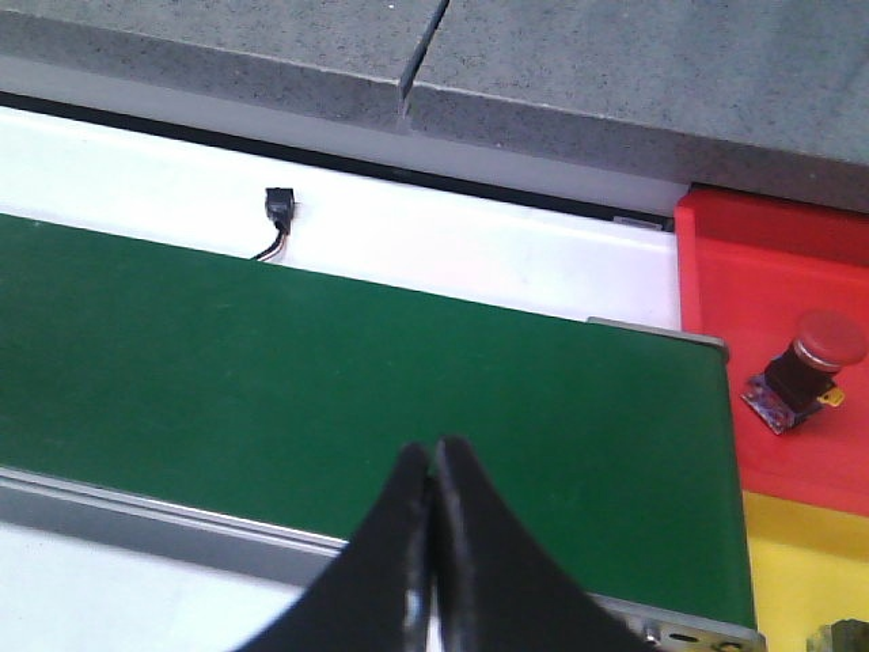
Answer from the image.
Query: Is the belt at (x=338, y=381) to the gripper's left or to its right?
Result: The side of the gripper that the belt at (x=338, y=381) is on is the left.
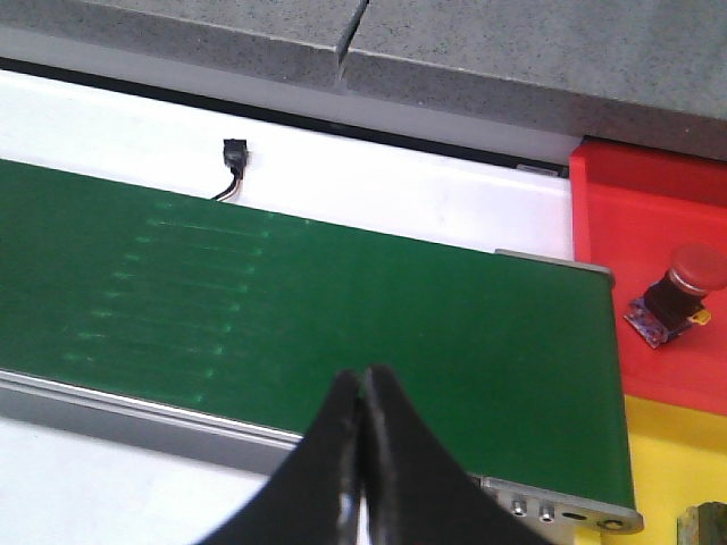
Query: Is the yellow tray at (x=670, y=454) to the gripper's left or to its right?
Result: The side of the gripper that the yellow tray at (x=670, y=454) is on is the right.
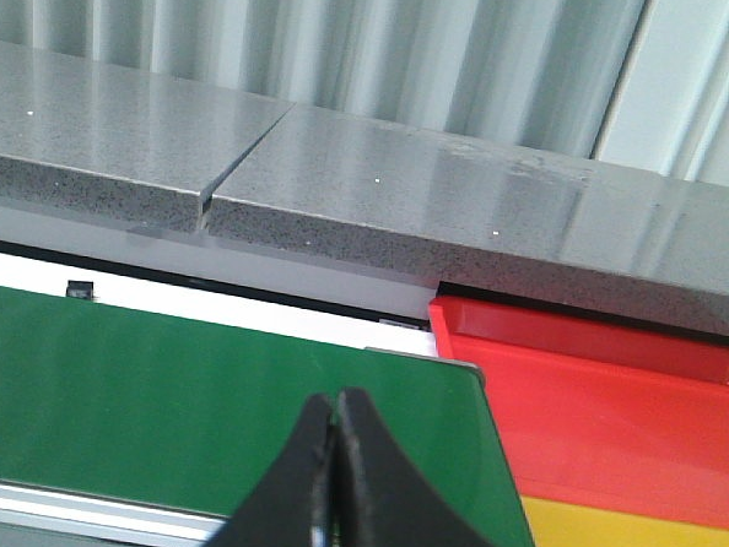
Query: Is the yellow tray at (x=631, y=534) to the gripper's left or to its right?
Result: The side of the gripper that the yellow tray at (x=631, y=534) is on is the right.
